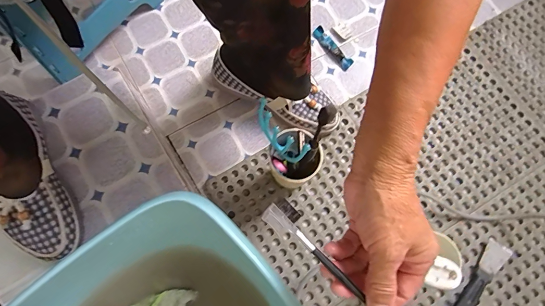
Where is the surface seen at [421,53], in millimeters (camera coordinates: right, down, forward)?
(109, -73, 247)

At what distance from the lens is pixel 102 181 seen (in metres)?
0.486

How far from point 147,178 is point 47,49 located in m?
0.304

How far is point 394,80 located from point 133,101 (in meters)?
0.403

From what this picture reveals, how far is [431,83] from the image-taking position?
25.2cm

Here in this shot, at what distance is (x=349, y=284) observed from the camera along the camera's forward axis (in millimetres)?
270

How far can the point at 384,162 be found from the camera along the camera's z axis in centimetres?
25.7

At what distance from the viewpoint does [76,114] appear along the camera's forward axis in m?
0.517

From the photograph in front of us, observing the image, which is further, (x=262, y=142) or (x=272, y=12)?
(x=262, y=142)

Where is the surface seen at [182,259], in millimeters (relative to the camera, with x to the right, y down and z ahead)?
(-114, 135, 418)

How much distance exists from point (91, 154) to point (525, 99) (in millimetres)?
778

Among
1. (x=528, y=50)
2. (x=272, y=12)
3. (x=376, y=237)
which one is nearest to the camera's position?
(x=376, y=237)

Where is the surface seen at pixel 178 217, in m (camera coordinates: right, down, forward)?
(-0.112, 0.078, 0.400)

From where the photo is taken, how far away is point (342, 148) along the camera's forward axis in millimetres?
608

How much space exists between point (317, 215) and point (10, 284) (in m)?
0.459

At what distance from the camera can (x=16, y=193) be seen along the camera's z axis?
0.330 metres

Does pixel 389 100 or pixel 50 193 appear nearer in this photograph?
pixel 389 100

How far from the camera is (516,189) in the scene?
0.585 m

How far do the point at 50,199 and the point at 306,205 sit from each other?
37.7cm

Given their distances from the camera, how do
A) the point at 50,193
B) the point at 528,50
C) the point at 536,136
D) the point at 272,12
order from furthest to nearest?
the point at 528,50, the point at 536,136, the point at 50,193, the point at 272,12

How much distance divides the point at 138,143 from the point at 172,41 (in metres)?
0.281

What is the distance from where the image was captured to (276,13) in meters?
0.318
